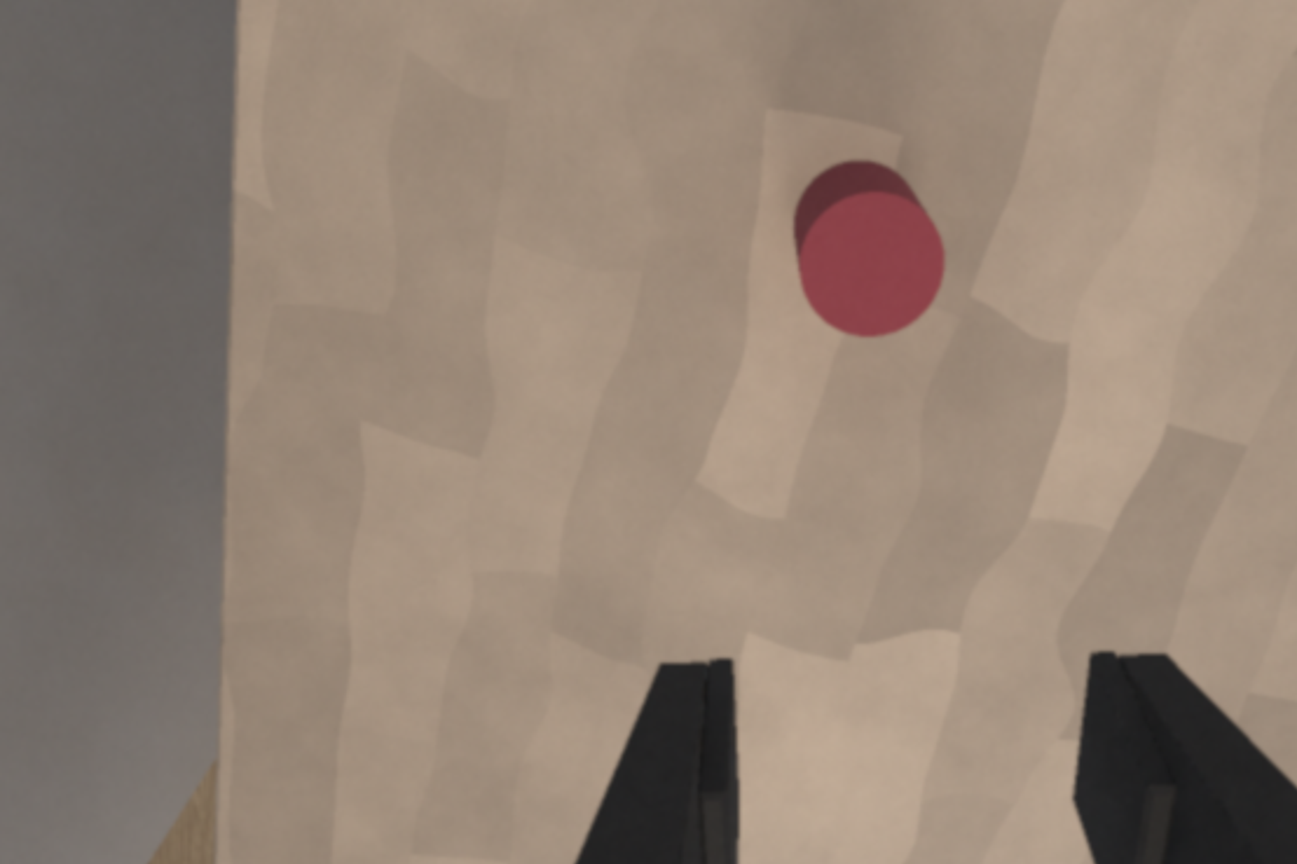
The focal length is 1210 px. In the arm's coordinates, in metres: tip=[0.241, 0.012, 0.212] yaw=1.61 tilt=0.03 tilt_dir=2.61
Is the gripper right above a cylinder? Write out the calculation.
Cylinder: at (867, 249)
Where the gripper would land: (798, 181)
Gap right in the picture ~ 0.017 m
Gap up in the picture ~ -0.010 m
Picture right, in the arm's axes = (cos(yaw), sin(yaw)) = (cos(1.61), sin(1.61)) = (-0.039, 0.999)
Picture up, in the arm's axes = (-sin(yaw), cos(yaw)) = (-0.999, -0.039)
Move = gap right * picture right + gap up * picture up = 0.017 * (-0.039, 0.999) + (-0.010) * (-0.999, -0.039) = (0.009, 0.017) m
Goal = tip + move = (0.241, 0.012) + (0.009, 0.017) = (0.250, 0.029) m
Length of the move = sqrt(0.009**2 + 0.017**2) = 0.019 m
Lined up (within 0.02 m)? 0.019 < 0.02, so yes
